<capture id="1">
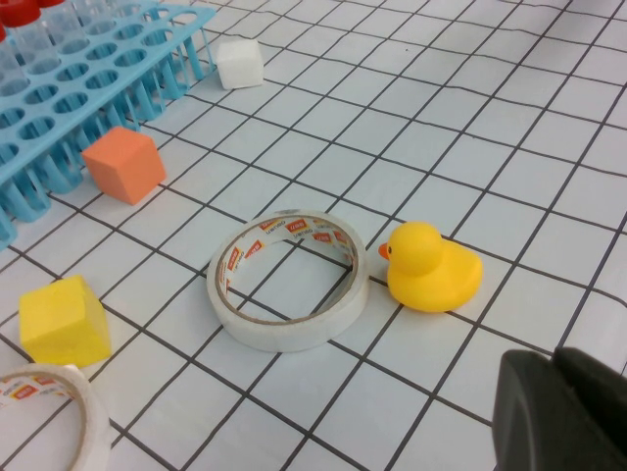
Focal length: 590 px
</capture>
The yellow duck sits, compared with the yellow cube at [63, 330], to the right in the photo.
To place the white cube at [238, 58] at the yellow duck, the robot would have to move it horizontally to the right in the image.
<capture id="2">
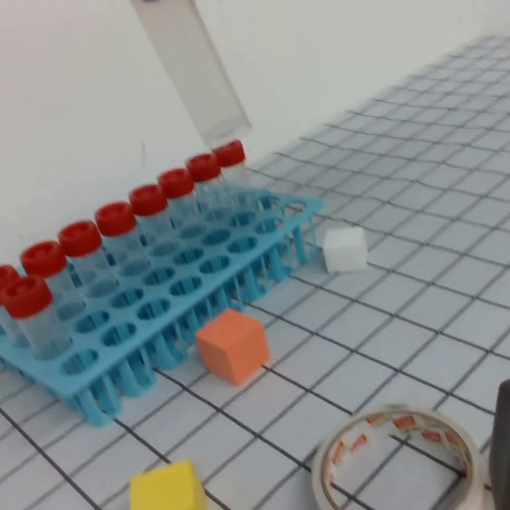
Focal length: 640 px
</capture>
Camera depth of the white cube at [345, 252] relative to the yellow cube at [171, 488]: farther.
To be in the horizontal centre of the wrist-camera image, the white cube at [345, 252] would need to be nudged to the left.
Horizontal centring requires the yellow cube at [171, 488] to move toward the right.
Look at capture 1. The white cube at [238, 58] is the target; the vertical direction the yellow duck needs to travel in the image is up.
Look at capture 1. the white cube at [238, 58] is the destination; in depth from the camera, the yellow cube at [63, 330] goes farther
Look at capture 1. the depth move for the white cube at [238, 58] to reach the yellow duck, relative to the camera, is closer
